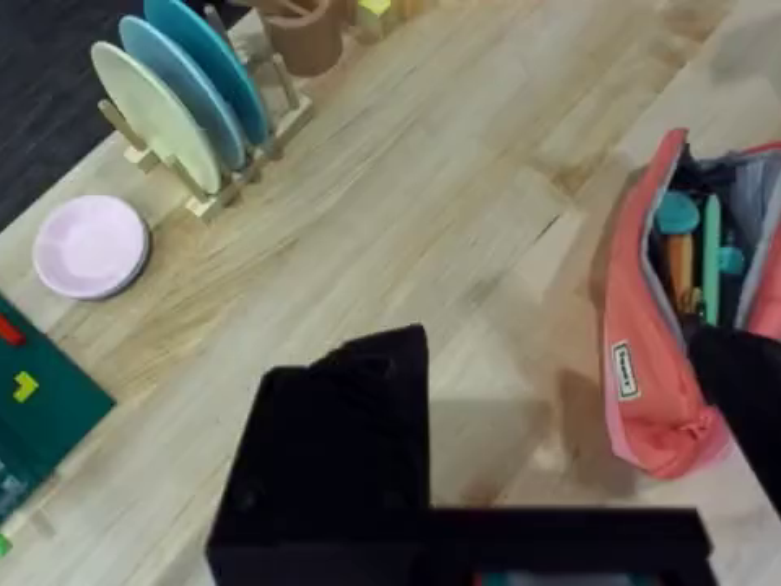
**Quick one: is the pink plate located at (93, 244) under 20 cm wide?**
Yes.

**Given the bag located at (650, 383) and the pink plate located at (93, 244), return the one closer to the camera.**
The bag.

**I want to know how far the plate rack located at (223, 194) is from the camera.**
Around 444 mm.

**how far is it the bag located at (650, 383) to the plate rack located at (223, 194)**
Around 326 mm.

